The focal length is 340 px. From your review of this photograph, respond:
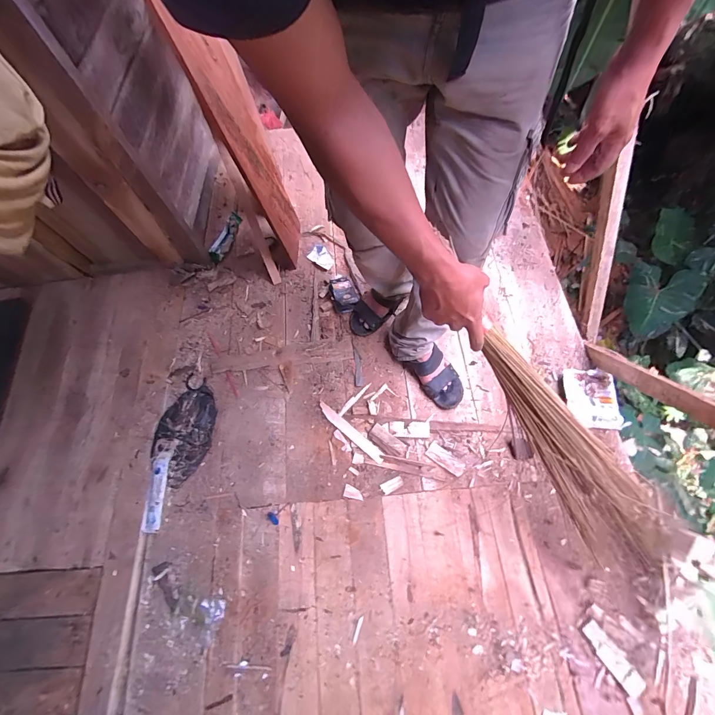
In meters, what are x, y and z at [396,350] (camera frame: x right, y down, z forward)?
(0.113, -0.020, 0.984)

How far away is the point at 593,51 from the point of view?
804 millimetres

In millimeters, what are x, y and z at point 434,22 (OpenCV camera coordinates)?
(87, -379, 385)

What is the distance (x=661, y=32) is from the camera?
13.48 inches

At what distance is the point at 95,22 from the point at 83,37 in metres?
0.086

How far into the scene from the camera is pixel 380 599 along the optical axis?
78.9cm

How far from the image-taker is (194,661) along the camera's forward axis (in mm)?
753

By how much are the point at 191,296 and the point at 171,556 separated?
766mm

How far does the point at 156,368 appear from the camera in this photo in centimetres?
104.1

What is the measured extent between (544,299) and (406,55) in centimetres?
85.0

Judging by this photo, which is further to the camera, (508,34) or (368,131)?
(508,34)

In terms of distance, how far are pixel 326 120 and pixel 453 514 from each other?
85.3 centimetres

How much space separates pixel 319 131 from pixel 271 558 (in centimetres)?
88.7

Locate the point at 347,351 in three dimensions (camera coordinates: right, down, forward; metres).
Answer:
(-0.031, -0.019, 1.030)

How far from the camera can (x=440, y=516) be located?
84.7 cm

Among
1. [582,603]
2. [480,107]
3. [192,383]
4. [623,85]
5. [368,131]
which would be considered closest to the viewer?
[368,131]

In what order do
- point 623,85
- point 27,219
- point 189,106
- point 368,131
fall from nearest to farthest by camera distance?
1. point 368,131
2. point 623,85
3. point 27,219
4. point 189,106

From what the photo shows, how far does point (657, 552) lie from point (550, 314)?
0.633 m

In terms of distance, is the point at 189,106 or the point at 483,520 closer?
the point at 483,520

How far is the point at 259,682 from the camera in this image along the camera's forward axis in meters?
0.741

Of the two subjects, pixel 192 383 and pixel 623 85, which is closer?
pixel 623 85

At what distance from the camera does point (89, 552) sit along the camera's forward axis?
86.7 cm

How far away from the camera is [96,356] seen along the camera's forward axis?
1.078 meters
